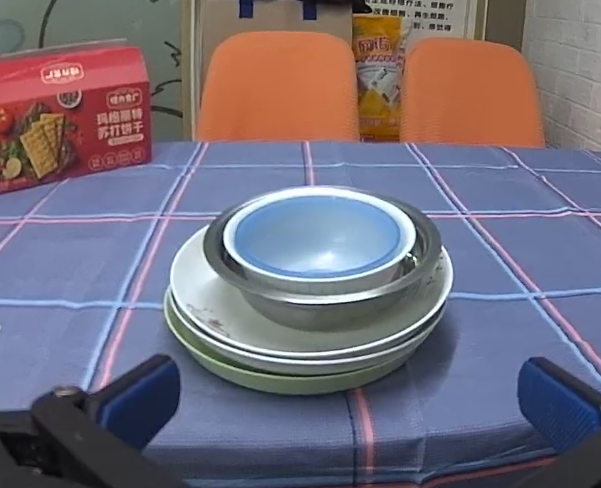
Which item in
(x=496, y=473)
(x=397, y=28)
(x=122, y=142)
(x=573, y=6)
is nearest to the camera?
(x=496, y=473)

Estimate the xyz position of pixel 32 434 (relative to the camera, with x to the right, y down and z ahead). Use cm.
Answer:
(-4.8, 3.3, 8.1)

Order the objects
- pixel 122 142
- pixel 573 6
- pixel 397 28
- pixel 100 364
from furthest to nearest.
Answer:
pixel 397 28 > pixel 573 6 > pixel 122 142 > pixel 100 364

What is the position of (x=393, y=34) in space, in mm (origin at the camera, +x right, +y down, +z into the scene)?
(274, -640, 1514)

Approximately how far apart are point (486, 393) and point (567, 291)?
0.499ft

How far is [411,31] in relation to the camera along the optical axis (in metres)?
1.554

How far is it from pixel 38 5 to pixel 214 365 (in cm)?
172.7

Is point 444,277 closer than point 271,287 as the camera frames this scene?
No

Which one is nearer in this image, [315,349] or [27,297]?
[315,349]

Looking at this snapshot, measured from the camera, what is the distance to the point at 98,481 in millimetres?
66

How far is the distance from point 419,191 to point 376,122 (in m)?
0.979

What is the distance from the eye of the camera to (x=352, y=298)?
26.5cm

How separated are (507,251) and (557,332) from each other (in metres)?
0.128

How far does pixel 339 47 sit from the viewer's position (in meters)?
1.130

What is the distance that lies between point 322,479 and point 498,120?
3.693ft

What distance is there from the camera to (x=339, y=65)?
112.9 centimetres

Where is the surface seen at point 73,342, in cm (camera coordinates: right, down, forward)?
(-14.9, 6.4, 32.0)

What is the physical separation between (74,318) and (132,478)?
310mm

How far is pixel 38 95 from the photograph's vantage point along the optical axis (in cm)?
56.0

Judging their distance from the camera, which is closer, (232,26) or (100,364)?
(100,364)

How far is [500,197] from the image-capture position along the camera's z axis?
1.885 ft

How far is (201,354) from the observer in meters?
0.286

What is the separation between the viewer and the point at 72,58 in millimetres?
597
